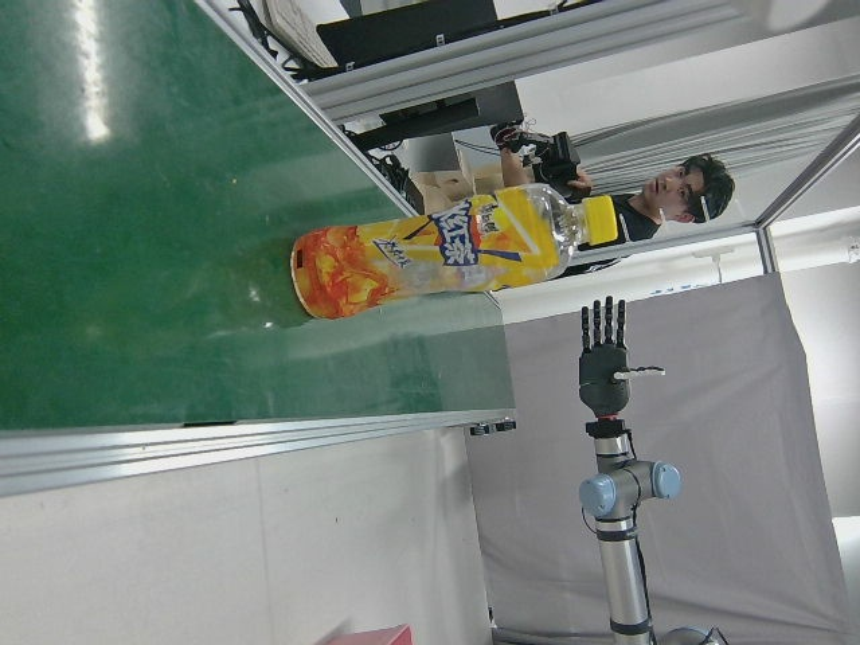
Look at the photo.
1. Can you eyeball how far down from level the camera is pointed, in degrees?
13°.
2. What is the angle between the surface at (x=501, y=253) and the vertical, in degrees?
1°.
